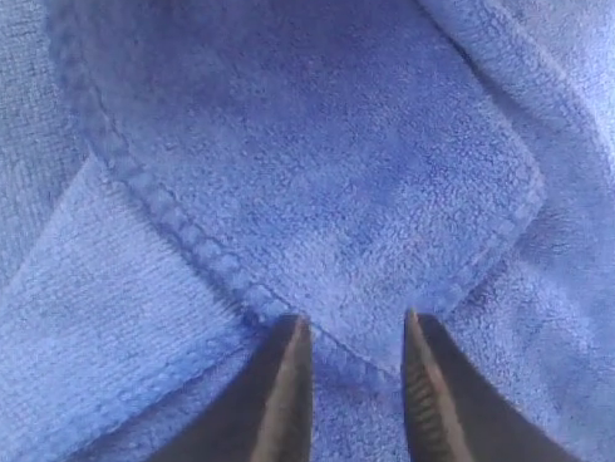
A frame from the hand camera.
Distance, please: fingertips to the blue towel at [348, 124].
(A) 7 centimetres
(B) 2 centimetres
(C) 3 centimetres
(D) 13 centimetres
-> (A)
